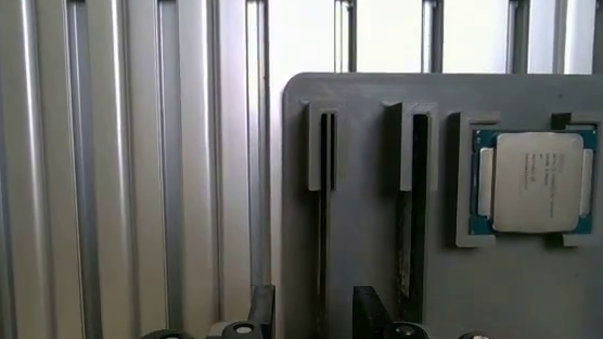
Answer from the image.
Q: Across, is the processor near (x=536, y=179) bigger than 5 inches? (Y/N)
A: N
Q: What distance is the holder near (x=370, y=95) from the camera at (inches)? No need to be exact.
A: 7 inches
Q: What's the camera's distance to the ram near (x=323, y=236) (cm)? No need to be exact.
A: 18 centimeters
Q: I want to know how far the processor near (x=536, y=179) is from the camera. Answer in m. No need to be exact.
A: 0.18 meters
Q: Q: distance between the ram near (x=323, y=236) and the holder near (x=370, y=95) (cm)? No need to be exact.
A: 7 centimeters
